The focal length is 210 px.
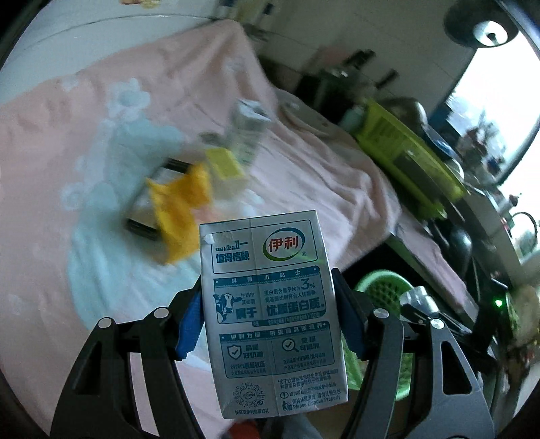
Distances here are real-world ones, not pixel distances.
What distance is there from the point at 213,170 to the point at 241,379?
217mm

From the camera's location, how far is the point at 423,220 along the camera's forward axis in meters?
0.50

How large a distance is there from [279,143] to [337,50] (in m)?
0.61

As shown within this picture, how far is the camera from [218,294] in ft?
0.30

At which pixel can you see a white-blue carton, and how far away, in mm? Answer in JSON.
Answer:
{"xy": [248, 132], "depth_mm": 255}

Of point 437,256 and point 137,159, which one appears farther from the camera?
point 437,256

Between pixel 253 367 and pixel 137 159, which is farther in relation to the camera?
pixel 137 159

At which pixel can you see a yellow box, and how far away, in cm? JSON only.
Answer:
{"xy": [224, 164], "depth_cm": 25.0}

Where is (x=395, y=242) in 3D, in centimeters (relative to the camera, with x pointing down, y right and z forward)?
(5.6, 27.9, 40.9)

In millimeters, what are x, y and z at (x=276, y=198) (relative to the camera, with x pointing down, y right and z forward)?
(-31, 7, 322)

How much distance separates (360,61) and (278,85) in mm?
364

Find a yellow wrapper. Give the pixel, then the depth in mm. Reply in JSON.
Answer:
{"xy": [179, 203], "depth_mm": 207}

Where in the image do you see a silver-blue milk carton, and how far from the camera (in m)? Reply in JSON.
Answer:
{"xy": [270, 304], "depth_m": 0.089}

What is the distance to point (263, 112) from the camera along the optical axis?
0.26 m

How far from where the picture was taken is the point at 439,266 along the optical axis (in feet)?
1.34

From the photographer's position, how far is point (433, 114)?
0.57 meters

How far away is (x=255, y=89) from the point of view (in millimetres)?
418

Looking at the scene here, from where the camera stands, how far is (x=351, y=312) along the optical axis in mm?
79

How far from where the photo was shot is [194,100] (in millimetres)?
377

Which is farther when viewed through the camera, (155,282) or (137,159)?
(137,159)

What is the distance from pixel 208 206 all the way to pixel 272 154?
0.717ft
